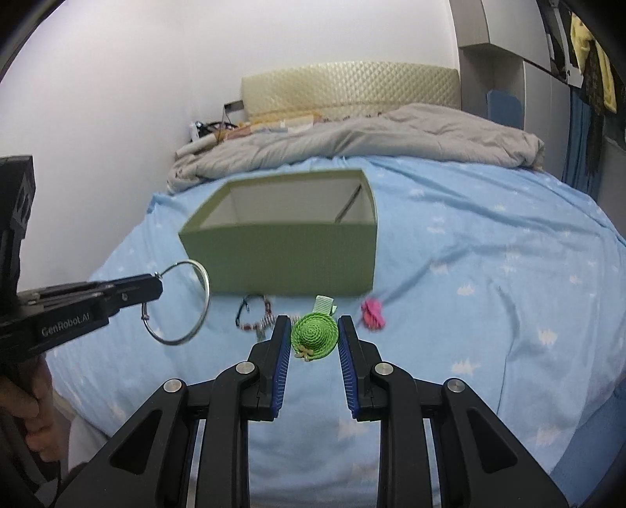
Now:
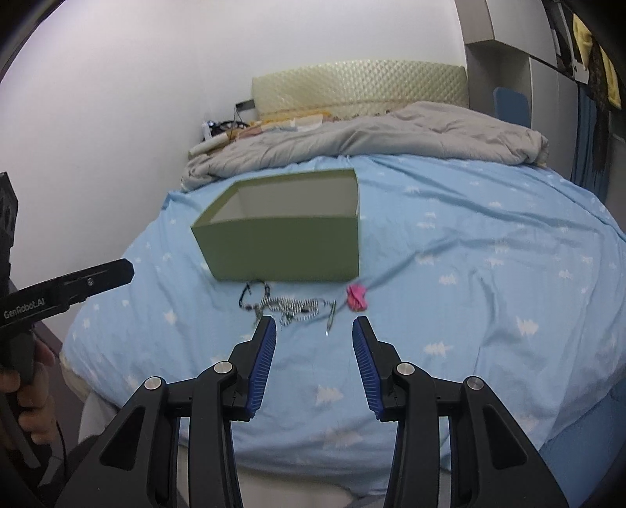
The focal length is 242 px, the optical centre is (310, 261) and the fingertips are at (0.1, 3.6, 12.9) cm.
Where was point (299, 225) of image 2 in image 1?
[309, 231]
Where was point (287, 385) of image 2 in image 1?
[302, 421]
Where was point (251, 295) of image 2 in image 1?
[249, 312]
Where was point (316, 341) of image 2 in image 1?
[333, 368]
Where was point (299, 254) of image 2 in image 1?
[307, 265]
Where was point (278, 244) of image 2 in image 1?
[282, 253]
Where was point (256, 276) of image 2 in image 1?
[253, 289]
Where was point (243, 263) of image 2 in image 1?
[238, 275]
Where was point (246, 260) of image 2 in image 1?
[243, 272]
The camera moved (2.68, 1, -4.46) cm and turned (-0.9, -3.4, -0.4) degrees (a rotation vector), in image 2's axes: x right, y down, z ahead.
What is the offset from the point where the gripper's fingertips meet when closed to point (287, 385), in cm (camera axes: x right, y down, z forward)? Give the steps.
In image 1: (302, 421)
Lens distortion: too large to triangulate
Depth by eye ≈ 23.0 cm
Right of the camera ≈ -2.4 cm
Down from the camera ≈ 13.2 cm
From the fingertips = (right, down, depth) - fingertips = (-2.4, 13.2, 23.0) - (0.1, 3.6, 12.9) = (-2.5, 9.6, 10.1) cm
If I closed now, would that point be between the fingertips? no
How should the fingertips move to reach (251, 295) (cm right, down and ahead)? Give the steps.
In image 1: (249, 312)
Lens distortion: small
With the camera's turn undone = (249, 312) rotated by (0.9, 3.4, 0.4) degrees = (264, 307)
Parallax in x = 264 - 251 = 13 px
Pixels from centre = 264 - 310 = -46 px
Depth = (focal length · move right - pixels from centre · move ahead) / parallax = (242 · 2.68 - (-46) · (-4.46)) / 13 = (648.56 - 205.16) / 13 = 443.4 / 13 = 34.1 cm
Right of the camera ≈ -8.6 cm
Down from the camera ≈ 5.0 cm
From the fingertips = (right, down, depth) - fingertips = (-8.6, 5.0, 34.1) - (0.1, 3.6, 12.9) = (-8.7, 1.4, 21.2) cm
If I closed now, would that point be between the fingertips? no
